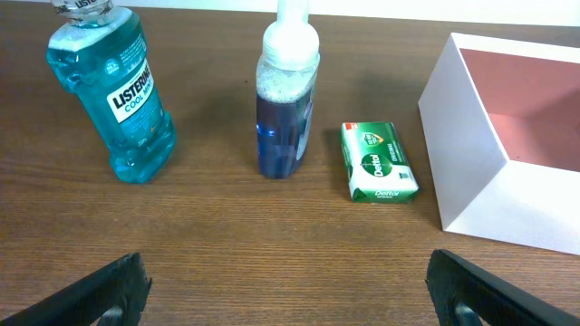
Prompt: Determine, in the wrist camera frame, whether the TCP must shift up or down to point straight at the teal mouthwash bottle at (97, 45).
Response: up

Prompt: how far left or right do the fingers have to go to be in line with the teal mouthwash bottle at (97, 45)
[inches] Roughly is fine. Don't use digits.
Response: five inches left

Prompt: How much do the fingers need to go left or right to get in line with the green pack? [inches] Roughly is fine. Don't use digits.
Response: three inches right

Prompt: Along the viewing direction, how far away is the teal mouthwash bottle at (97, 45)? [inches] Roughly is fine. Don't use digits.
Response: seven inches

